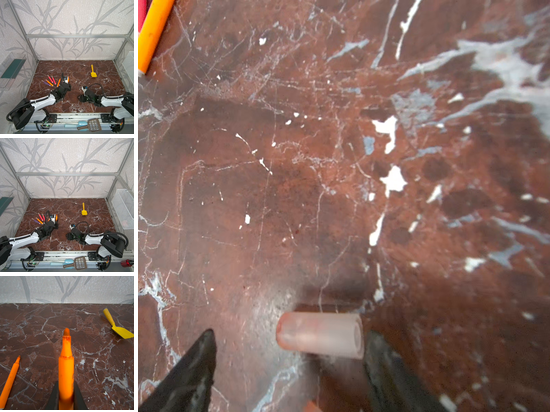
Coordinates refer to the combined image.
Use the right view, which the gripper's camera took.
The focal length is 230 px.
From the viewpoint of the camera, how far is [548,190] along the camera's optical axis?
9.6 cm

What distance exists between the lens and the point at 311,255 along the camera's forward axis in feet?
0.379

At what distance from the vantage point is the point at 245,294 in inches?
4.85

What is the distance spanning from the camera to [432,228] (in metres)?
0.103

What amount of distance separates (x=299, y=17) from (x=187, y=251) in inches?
6.37

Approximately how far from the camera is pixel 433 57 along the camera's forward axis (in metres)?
0.114

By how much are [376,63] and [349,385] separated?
139mm

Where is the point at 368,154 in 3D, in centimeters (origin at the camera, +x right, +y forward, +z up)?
(1.0, 11.6, 2.3)

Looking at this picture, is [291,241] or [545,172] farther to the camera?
[291,241]

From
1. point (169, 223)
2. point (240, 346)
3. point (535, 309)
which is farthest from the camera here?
point (169, 223)

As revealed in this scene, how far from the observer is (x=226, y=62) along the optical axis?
15.9cm

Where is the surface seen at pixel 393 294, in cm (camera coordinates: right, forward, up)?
(1.9, 10.3, -3.4)

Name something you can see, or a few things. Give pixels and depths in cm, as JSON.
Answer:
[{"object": "cap", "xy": [319, 335], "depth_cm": 9.7}]

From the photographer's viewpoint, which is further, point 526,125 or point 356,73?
point 356,73

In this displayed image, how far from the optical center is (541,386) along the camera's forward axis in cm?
8.8

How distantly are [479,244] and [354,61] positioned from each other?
0.097 meters

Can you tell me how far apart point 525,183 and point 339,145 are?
0.071m

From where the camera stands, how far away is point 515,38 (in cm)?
10.6
